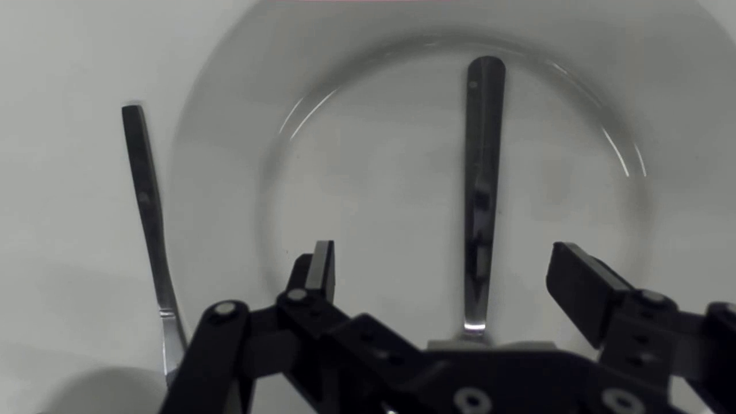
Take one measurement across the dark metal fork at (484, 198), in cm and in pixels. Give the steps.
Real span ≈ 1.5 cm
Edges: (464, 197), (497, 199)
Span in the image = sqrt((497 - 464)^2 + (199 - 197)^2) = 33 px
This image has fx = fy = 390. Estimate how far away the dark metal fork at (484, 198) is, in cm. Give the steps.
Depth = focal length * real span / span in the image = 390 * 1.5 / 33 = 17.7 cm
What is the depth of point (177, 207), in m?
0.195
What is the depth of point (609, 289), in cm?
11.6
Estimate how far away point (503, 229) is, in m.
0.187
